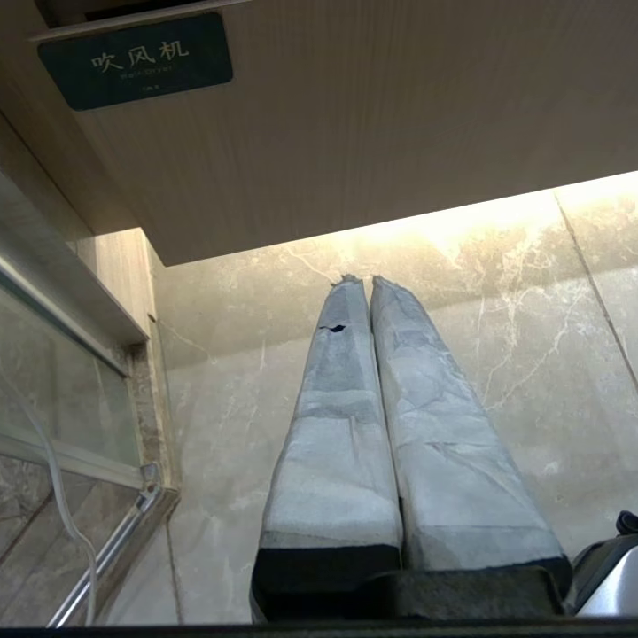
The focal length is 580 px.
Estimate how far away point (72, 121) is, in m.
0.404
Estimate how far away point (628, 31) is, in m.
0.439
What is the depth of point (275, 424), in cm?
68.3
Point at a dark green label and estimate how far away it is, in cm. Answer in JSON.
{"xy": [136, 59], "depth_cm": 36.8}
